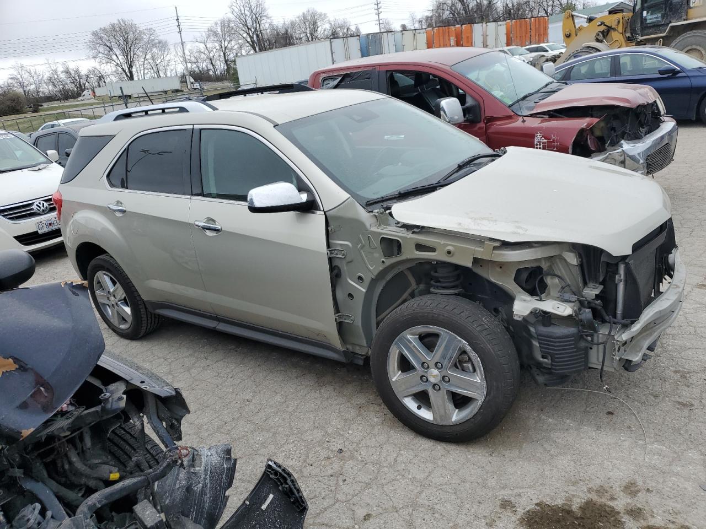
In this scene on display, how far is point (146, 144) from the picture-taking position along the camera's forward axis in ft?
14.7

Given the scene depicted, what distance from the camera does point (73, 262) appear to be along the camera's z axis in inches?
205

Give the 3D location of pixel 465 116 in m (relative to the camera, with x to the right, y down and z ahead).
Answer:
(1.25, -1.64, 6.58)

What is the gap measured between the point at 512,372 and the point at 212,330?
2.77 metres

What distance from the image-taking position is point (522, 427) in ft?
11.0

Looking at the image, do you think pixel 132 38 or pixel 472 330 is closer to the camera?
pixel 472 330

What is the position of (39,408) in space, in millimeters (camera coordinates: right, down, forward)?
(-1020, 469, 1931)

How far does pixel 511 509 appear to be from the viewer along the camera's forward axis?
2771 millimetres

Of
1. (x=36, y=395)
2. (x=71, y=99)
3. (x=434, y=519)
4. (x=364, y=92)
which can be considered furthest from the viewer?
(x=71, y=99)

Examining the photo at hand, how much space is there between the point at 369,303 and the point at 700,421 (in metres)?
1.90

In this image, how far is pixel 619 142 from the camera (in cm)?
643

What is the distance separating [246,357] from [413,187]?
202 cm

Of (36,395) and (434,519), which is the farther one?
(434,519)

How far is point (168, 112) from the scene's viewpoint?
187 inches

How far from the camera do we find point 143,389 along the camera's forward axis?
246 centimetres

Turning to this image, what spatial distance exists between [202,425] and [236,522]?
5.05 ft

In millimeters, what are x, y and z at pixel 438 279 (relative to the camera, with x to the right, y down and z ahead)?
(472, 83, 3266)

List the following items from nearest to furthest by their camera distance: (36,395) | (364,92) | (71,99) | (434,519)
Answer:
1. (36,395)
2. (434,519)
3. (364,92)
4. (71,99)

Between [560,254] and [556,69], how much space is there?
1064 centimetres

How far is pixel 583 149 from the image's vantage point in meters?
6.26

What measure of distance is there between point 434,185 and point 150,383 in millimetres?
1944

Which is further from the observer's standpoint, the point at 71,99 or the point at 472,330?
the point at 71,99

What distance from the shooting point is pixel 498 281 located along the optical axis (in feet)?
9.94
